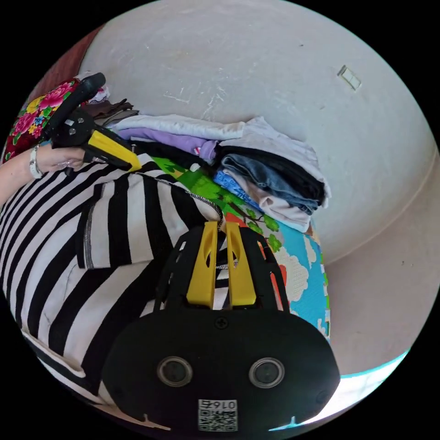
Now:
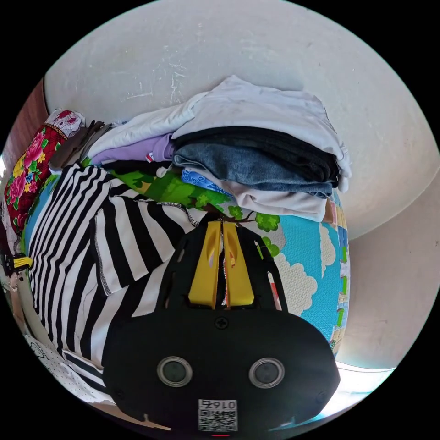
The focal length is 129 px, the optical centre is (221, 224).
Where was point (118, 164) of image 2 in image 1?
[155, 145]
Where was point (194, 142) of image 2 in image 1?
[240, 153]
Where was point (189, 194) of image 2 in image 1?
[217, 191]
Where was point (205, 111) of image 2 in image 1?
[250, 137]
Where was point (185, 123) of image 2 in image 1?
[233, 139]
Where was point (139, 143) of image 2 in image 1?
[186, 137]
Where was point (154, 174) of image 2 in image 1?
[187, 167]
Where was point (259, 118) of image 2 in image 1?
[287, 154]
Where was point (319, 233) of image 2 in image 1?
[303, 241]
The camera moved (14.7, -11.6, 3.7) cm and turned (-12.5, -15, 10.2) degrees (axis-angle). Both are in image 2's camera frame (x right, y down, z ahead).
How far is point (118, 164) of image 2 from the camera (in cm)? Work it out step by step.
In image 1: (155, 145)
Lens distortion: too large to triangulate
Estimated depth ≈ 31.3 cm
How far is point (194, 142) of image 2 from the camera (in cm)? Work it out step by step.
In image 1: (240, 153)
Lens distortion: too large to triangulate
Estimated depth ≈ 23.0 cm
